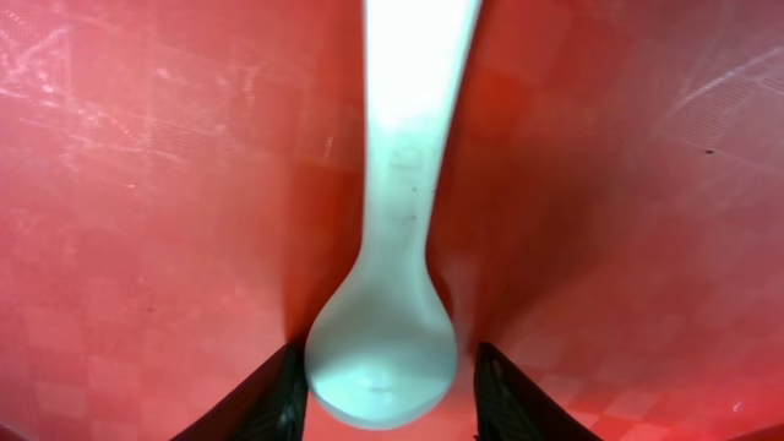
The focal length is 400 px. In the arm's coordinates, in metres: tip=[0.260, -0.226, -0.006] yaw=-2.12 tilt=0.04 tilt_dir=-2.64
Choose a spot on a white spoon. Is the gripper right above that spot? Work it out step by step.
White spoon: pixel (382, 347)
Spot straight below the gripper: (388, 362)
Gap right in the picture: about -0.001 m
Gap up in the picture: about 0.012 m
Picture right, in the arm's axes = (cos(yaw), sin(yaw)) = (cos(-2.12), sin(-2.12)) = (-0.522, -0.853)
Picture up, in the arm's axes = (-sin(yaw), cos(yaw)) = (0.853, -0.522)
Move = gap right * picture right + gap up * picture up = -0.001 * (-0.522, -0.853) + 0.012 * (0.853, -0.522) = (0.011, -0.005) m
Goal = tip + move = (0.260, -0.226) + (0.011, -0.005) = (0.271, -0.231) m
Distance to move = sqrt(0.011^2 + (-0.005)^2) = 0.012 m
Lined up (within 0.02 m)? 0.012 < 0.02, so yes
